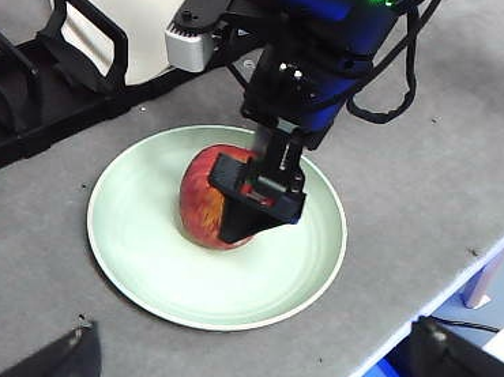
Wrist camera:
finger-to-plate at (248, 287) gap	33.4 cm
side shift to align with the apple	left 3.9 cm
